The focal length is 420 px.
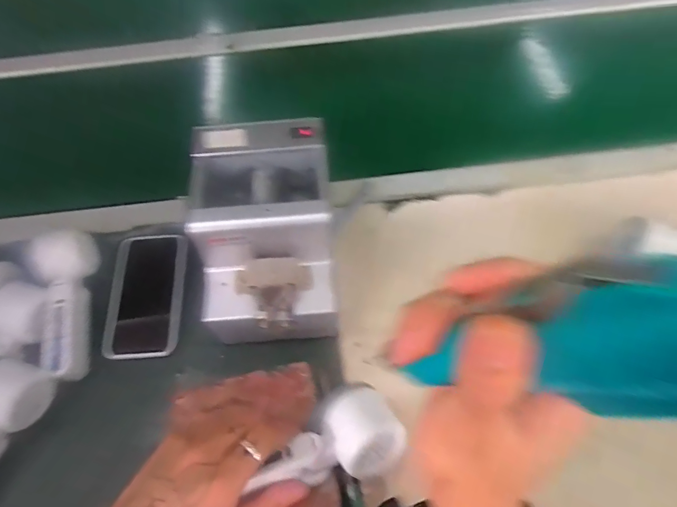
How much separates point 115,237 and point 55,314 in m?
0.115

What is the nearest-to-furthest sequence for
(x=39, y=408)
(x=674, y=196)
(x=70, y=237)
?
(x=39, y=408)
(x=70, y=237)
(x=674, y=196)

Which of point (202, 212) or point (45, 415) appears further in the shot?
point (45, 415)

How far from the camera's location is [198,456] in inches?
11.47

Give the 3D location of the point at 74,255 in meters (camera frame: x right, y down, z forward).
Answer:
(-0.300, 0.002, 0.454)

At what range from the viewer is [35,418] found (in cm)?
38.8

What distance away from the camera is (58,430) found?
1.416 ft

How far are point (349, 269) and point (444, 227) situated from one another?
0.133 m

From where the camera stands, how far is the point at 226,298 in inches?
15.40

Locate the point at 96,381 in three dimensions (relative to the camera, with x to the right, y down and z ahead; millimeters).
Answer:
(-267, 141, 442)

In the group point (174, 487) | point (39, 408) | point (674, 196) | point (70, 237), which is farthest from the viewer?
point (674, 196)

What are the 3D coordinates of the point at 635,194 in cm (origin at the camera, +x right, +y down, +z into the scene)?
(37.4, -7.5, 55.9)

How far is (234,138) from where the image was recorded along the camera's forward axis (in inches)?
15.68

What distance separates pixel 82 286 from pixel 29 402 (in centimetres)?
12.7

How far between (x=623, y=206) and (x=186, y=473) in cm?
58.2

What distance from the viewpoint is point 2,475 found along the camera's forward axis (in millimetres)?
402

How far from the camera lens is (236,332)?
436 millimetres

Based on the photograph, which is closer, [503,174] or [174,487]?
[174,487]

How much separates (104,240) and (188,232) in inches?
8.14

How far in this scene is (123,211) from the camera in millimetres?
673

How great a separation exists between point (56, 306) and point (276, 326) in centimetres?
23.4

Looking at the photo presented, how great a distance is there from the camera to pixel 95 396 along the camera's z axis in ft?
1.468

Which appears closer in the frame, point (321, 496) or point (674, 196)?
point (321, 496)
